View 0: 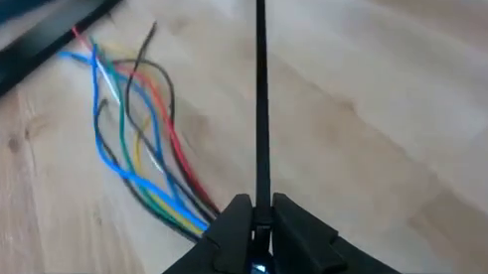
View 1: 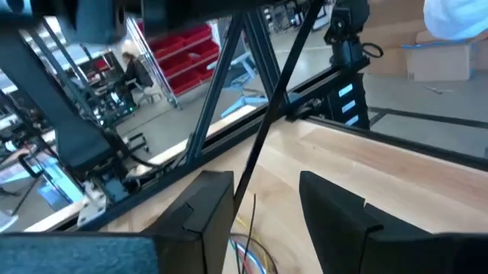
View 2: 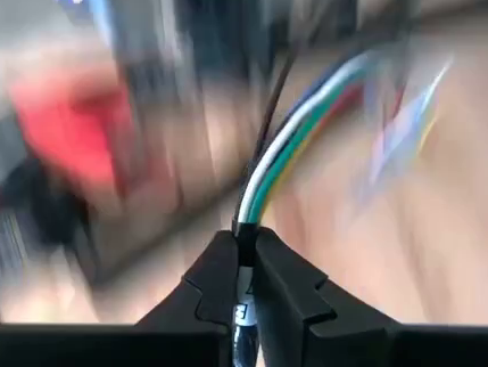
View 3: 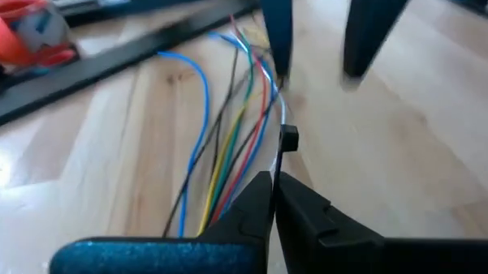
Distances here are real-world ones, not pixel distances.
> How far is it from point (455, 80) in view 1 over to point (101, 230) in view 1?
~102.7 inches
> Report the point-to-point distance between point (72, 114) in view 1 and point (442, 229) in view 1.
~19.0 inches
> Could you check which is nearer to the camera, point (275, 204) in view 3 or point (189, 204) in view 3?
point (275, 204) in view 3
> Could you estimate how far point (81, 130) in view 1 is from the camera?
~15.2 inches
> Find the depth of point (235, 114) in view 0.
~7.3 inches
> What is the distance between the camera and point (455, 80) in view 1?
~78.8 inches
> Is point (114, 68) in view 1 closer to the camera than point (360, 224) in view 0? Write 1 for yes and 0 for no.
0
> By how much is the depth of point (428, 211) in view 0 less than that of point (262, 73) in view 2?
12.4 inches
